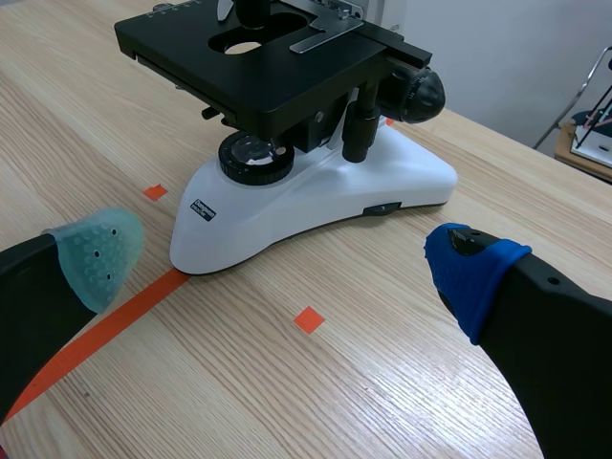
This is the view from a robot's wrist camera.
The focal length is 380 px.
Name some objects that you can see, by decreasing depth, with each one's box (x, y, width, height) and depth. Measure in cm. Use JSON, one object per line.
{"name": "orange tape square", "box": [143, 184, 24, 17], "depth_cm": 39.9}
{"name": "orange tape square", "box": [294, 306, 31, 29], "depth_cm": 32.1}
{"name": "orange tape strip", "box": [7, 269, 182, 151], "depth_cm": 28.8}
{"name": "white and black microscope", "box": [116, 0, 341, 274], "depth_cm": 20.7}

